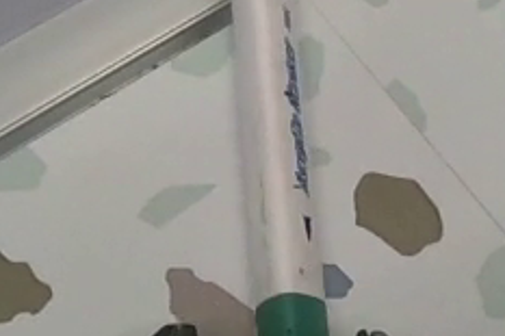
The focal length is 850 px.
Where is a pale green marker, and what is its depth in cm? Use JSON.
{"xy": [291, 308], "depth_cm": 14.8}
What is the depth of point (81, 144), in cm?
16.9
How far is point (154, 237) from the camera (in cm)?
16.2
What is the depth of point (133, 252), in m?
0.161
